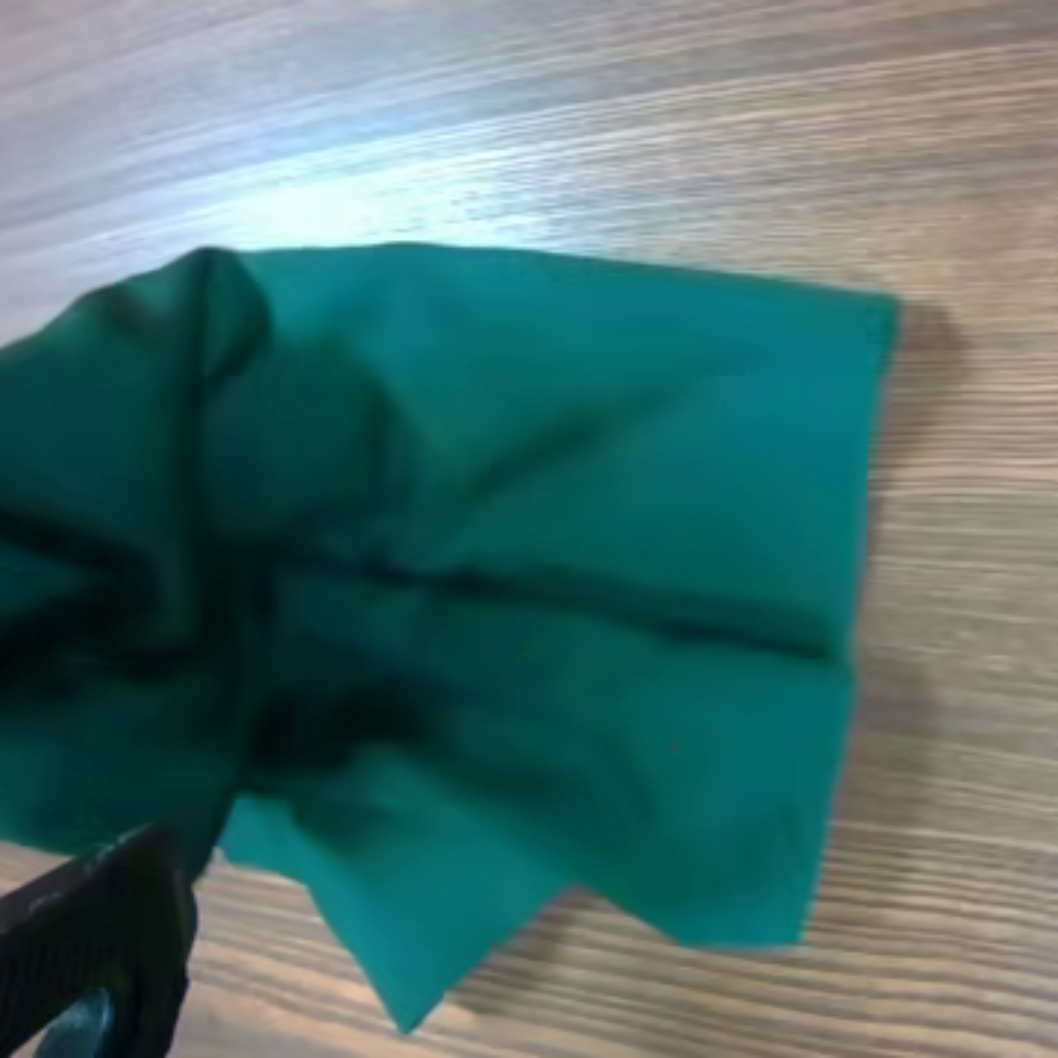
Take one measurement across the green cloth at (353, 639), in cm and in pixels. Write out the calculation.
Physical size ≈ 28.2 cm
Opposite edges: (323, 908), (399, 245)
Size in the image = sqrt((399 - 323)^2 + (908 - 245)^2) = 667 px
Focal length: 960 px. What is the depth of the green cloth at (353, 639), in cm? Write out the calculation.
Distance from the camera = focal length * physical size / size in the image = 960 * 28.2 / 667 = 40.6 cm
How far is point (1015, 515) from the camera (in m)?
0.32
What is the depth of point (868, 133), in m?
0.33
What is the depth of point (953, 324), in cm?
32.5
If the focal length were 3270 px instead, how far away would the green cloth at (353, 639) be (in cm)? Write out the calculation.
Distance from the camera = focal length * physical size / size in the image = 3270 * 28.2 / 667 = 138.3 cm
